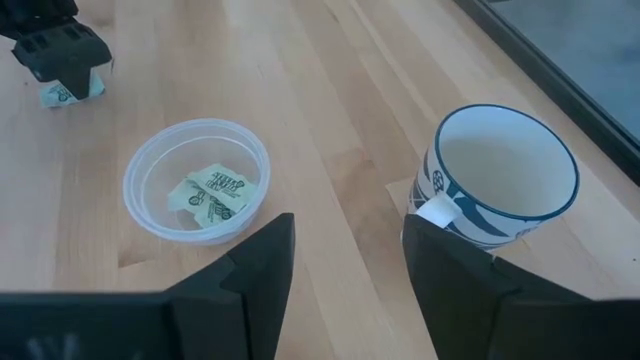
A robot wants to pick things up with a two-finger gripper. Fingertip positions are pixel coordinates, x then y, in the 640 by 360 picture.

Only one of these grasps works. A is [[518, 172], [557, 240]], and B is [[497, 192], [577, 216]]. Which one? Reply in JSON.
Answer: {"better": "B", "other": "finger_hits_object"}

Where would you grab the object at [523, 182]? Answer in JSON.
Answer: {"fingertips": [[431, 130], [431, 240]]}

